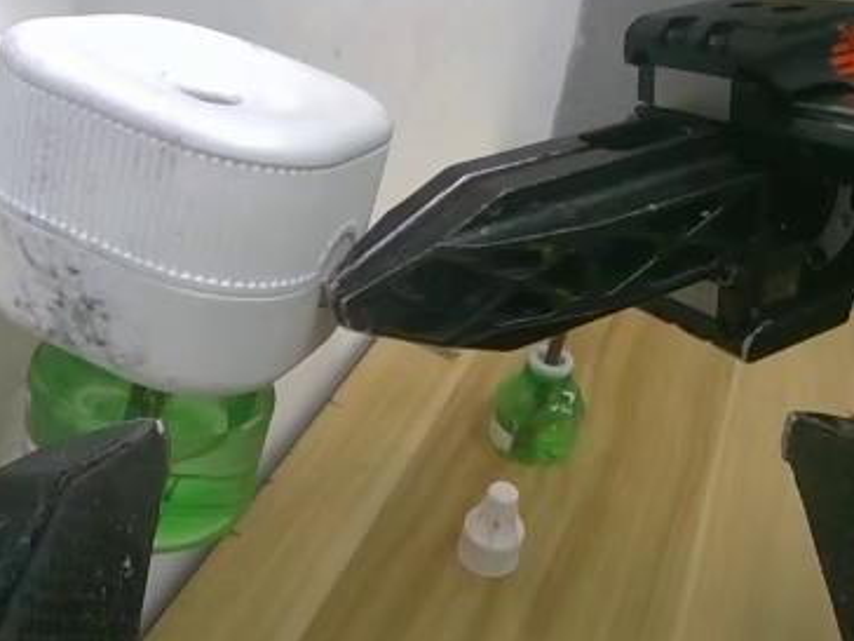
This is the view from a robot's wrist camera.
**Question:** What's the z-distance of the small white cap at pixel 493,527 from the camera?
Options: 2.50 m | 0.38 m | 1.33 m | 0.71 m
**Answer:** 0.38 m

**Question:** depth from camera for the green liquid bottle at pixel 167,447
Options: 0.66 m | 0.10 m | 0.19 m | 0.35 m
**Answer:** 0.10 m

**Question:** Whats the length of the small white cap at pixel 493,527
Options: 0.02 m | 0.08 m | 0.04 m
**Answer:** 0.04 m

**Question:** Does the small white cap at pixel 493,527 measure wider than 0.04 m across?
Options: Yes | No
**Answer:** No

